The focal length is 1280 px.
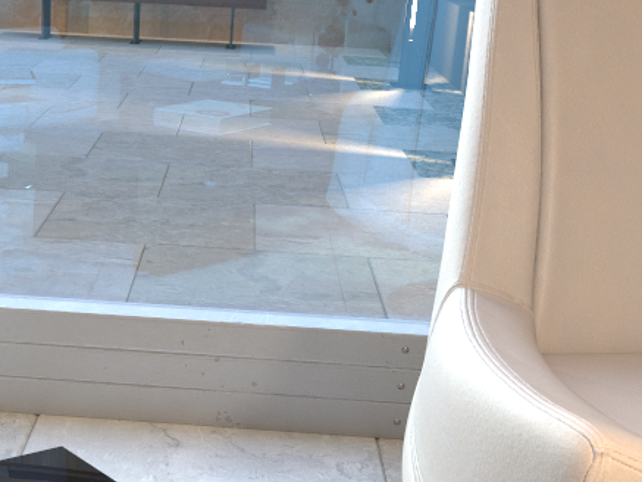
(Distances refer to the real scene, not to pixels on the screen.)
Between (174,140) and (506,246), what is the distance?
0.85 m

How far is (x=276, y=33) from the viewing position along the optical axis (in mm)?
2488

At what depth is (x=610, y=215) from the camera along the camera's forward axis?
2000mm

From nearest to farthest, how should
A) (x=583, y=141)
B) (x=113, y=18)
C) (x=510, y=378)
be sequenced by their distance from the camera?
(x=510, y=378) < (x=583, y=141) < (x=113, y=18)

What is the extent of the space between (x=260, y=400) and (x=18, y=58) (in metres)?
0.83

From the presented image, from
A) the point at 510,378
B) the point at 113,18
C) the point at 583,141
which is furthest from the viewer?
the point at 113,18

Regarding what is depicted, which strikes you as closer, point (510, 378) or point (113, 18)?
point (510, 378)

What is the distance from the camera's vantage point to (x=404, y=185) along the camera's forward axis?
8.43ft

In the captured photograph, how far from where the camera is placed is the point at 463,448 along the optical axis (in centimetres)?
148

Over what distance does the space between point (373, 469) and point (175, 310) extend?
51 cm

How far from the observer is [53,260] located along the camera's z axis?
2570 mm

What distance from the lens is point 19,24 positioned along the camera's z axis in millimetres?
2456

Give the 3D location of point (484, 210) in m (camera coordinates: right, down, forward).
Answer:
(0.23, -0.04, 1.92)

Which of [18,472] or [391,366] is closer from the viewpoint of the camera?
[18,472]

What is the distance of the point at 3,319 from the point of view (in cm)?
253

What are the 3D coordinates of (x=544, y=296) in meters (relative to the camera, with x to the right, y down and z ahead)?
(0.32, 0.08, 1.94)

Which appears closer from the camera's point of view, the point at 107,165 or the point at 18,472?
the point at 18,472

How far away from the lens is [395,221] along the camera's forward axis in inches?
102

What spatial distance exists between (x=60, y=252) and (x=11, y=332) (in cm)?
19

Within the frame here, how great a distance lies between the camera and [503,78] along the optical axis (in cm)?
197

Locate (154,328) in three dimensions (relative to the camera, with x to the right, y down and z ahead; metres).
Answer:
(-0.33, 0.17, 2.55)

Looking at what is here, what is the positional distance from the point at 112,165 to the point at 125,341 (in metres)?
0.35

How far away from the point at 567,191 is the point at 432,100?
616mm
